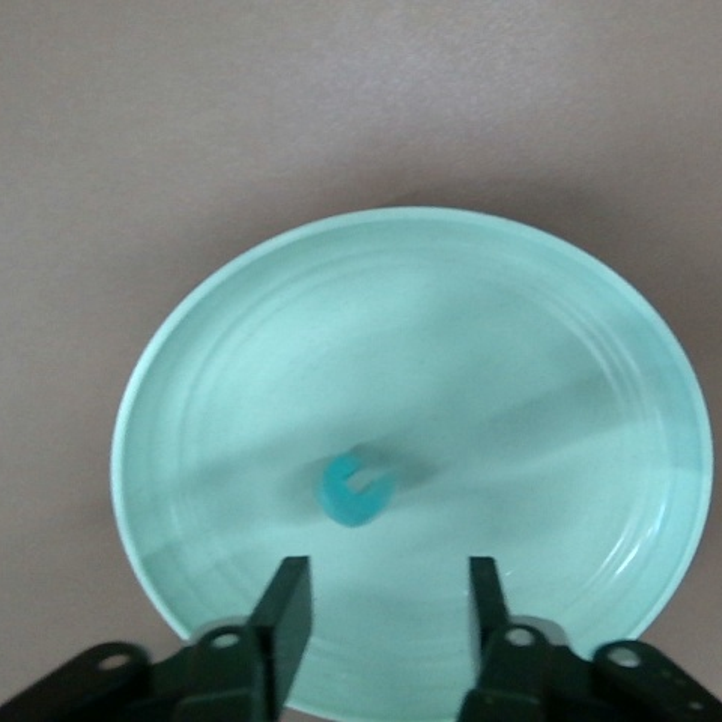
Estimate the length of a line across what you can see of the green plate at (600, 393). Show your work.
Physical size ≈ 19.1 cm
Edge pixels: (139, 579), (674, 339)
Apparent size = sqrt((674 - 139)^2 + (579 - 339)^2) = 586 px
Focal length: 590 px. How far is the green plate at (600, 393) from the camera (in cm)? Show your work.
Distance = focal length * physical size / apparent size = 590 * 19.1 / 586 = 19.2 cm
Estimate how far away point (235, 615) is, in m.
0.218
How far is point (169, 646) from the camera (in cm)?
24.4
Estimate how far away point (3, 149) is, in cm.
17.7
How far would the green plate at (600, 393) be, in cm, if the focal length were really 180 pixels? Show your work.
Distance = focal length * physical size / apparent size = 180 * 19.1 / 586 = 5.9 cm
